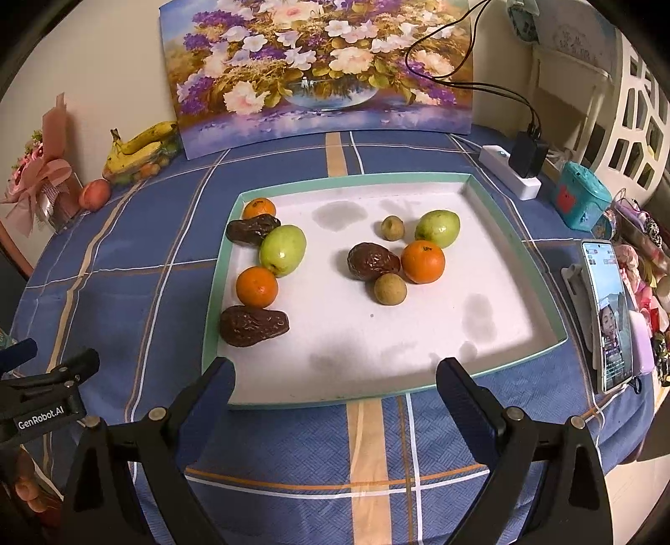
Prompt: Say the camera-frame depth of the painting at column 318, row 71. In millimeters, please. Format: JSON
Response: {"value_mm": 329}

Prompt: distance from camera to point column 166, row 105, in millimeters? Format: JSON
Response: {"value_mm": 378}

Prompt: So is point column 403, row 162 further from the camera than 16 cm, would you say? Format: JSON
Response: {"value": true}

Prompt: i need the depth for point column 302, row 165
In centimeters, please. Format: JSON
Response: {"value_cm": 33.8}

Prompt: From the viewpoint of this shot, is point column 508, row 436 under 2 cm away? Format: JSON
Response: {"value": false}

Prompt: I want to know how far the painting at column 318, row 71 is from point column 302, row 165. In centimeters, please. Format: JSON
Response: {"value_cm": 20.1}

